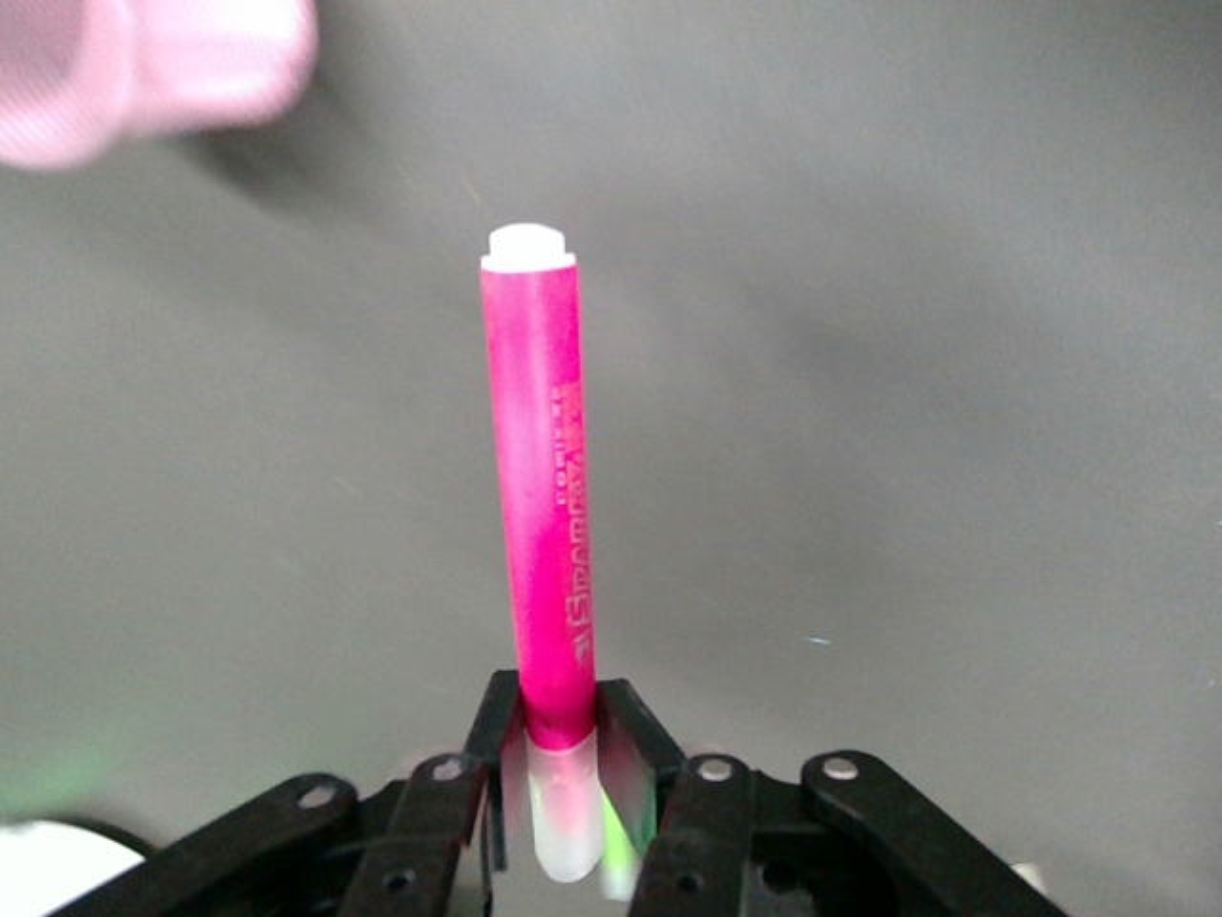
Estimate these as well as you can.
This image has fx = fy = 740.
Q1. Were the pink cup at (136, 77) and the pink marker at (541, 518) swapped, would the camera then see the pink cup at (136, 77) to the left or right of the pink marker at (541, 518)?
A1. right

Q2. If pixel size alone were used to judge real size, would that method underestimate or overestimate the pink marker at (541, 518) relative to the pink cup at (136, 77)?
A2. overestimate

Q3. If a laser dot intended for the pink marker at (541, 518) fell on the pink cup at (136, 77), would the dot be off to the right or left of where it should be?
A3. left

